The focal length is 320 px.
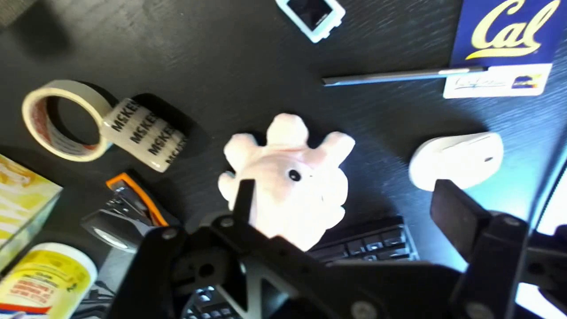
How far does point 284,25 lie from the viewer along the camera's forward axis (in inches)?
12.23

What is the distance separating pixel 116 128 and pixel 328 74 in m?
0.231

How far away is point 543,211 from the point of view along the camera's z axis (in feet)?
1.338

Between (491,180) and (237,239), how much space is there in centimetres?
38.4

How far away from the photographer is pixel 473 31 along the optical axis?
298mm

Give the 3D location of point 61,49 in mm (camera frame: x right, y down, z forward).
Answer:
(-236, -116, 342)

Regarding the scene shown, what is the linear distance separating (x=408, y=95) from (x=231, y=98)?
0.619 ft

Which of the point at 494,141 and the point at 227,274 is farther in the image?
the point at 494,141

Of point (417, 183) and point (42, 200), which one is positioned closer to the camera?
point (417, 183)

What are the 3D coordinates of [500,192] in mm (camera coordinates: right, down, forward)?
(262, 40, 397)

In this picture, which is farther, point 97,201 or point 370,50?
point 97,201

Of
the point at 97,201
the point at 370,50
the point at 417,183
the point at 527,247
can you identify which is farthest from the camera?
the point at 97,201

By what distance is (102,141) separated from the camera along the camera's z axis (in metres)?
0.365

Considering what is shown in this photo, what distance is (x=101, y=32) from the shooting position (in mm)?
329

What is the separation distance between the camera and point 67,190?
1.489 feet

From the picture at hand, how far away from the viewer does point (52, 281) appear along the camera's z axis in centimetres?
47.6

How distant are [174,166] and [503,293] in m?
0.391

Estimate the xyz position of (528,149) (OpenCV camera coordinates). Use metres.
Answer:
(0.271, -0.012, 0.363)

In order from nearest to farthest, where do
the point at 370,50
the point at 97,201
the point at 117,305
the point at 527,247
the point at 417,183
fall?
1. the point at 117,305
2. the point at 527,247
3. the point at 370,50
4. the point at 417,183
5. the point at 97,201

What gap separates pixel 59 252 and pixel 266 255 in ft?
1.825

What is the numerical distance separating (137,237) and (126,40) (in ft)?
0.747

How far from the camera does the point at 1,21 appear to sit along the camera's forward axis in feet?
1.077

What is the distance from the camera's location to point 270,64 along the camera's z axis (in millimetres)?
332
